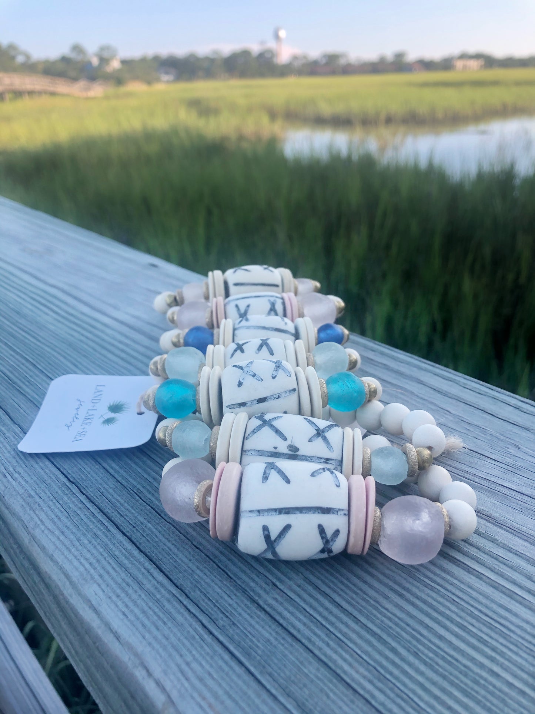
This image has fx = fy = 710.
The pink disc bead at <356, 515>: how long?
0.7 inches

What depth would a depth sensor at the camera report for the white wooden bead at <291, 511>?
6.1 inches

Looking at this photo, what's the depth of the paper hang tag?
8.7 inches

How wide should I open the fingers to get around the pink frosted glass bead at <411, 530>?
0.6 inches

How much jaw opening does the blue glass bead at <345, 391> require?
0.4 inches

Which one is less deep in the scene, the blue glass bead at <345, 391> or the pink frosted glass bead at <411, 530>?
The pink frosted glass bead

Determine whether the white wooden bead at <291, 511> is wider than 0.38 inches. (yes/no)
Yes

